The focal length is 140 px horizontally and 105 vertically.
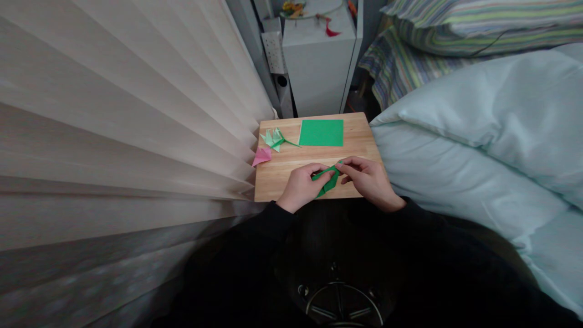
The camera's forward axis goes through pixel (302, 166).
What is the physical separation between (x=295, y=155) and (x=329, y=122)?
21.1 centimetres

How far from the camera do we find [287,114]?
902mm

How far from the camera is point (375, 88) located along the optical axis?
0.754m

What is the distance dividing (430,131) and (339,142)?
236 millimetres

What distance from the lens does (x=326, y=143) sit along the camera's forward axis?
0.492 m

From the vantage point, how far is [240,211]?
461 mm

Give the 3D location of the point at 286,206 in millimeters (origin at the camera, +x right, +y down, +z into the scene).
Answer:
(-27, 91, 245)

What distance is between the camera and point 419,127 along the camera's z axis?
1.324 ft

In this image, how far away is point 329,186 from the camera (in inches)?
11.84

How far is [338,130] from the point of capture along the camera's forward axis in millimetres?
513

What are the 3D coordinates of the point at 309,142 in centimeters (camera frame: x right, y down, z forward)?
(2.3, -10.5, 50.1)

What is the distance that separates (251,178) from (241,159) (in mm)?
120

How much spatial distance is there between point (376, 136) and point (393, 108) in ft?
0.389

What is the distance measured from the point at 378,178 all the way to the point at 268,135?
1.267ft

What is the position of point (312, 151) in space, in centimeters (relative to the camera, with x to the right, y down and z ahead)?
(3.3, -6.6, 48.6)

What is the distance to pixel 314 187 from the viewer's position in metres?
0.260

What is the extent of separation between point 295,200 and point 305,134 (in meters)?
0.354

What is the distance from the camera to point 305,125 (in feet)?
1.765
